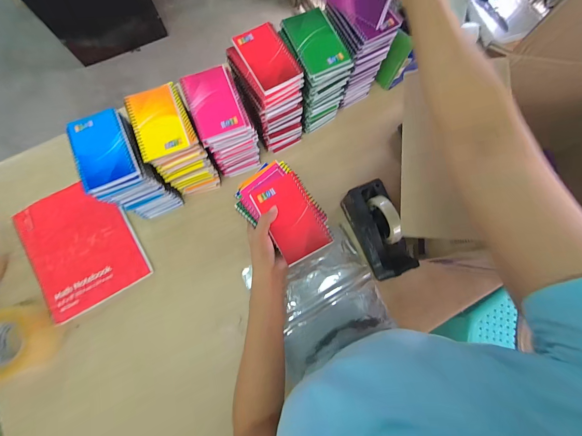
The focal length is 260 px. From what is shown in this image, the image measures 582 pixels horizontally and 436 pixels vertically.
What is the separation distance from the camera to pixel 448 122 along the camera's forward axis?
0.32 m

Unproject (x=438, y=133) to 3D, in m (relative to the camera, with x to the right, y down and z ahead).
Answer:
(0.186, -0.106, 0.331)

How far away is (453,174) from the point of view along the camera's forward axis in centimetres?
30.5

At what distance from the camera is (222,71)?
0.51m

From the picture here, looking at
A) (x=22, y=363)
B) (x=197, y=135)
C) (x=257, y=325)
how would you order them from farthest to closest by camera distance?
(x=22, y=363) → (x=197, y=135) → (x=257, y=325)

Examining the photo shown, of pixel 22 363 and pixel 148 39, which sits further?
pixel 148 39

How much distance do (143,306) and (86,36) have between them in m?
2.06

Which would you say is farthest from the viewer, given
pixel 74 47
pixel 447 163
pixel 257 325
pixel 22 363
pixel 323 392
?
pixel 74 47

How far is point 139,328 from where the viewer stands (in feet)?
2.11

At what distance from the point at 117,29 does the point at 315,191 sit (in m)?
1.96

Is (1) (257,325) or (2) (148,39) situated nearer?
(1) (257,325)

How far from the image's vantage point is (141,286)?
2.018ft

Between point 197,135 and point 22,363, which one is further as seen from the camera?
point 22,363

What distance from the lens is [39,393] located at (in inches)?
23.01

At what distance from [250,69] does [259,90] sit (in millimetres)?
45

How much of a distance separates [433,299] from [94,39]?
8.066 ft

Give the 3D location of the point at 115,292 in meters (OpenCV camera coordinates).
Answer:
(-0.407, 0.174, 0.609)

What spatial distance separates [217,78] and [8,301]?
71.9cm

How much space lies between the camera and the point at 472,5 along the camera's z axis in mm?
751

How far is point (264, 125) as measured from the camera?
561mm

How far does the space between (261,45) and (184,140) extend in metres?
0.24

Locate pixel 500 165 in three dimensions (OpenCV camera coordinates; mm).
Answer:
(206, -52, 258)

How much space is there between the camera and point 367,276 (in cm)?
62.1
